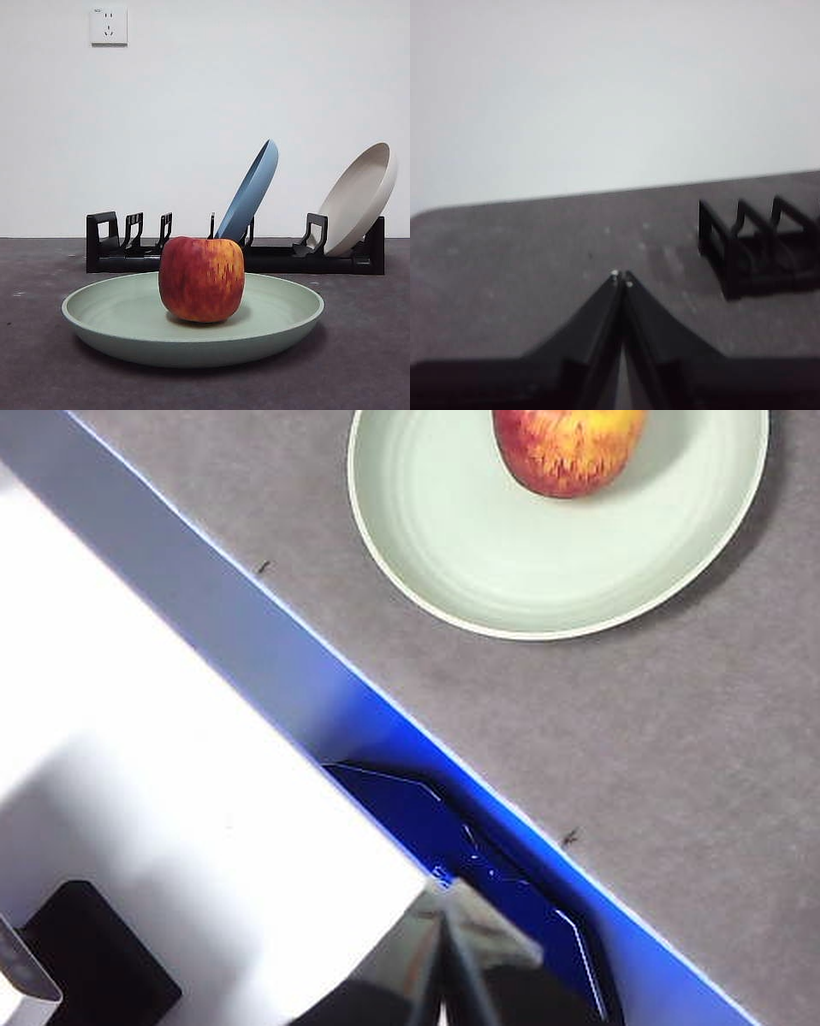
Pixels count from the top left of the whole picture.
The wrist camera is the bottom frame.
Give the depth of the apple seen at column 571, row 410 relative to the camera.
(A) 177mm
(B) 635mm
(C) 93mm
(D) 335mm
D
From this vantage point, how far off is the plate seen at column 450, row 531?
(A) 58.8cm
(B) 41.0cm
B
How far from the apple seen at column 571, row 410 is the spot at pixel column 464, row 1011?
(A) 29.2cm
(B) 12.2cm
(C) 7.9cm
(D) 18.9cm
A
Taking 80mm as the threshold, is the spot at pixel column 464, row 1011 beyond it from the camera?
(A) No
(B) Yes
B
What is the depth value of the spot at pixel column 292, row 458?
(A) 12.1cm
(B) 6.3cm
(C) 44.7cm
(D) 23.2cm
C
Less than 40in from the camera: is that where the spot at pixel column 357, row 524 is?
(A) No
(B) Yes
B
